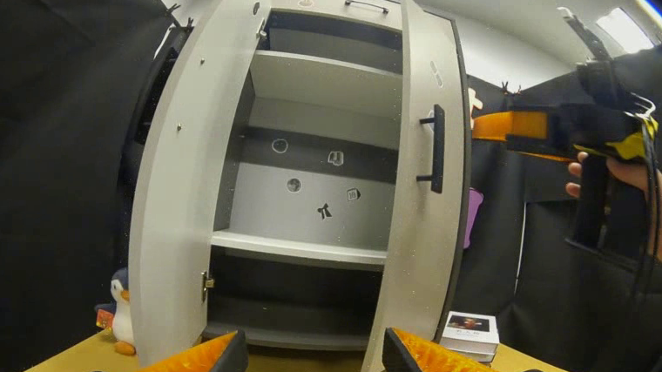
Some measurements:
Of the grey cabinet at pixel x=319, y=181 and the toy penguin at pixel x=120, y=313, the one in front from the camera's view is the toy penguin.
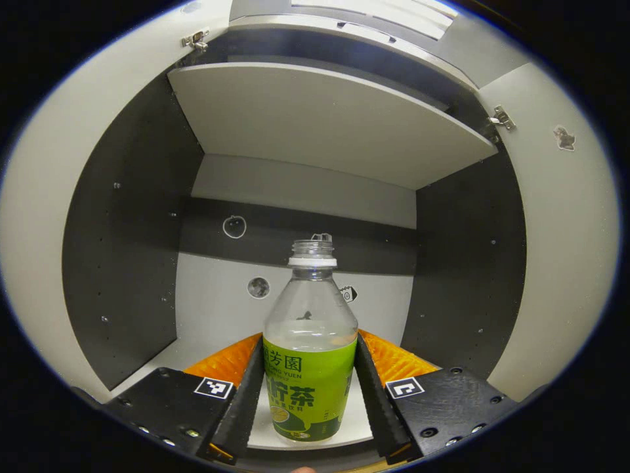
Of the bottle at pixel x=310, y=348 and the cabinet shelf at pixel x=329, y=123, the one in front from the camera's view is the bottle.
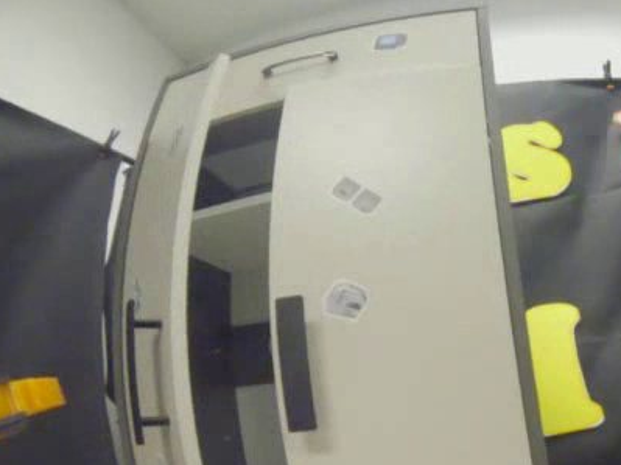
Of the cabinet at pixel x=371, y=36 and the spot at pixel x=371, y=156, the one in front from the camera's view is the spot at pixel x=371, y=156.
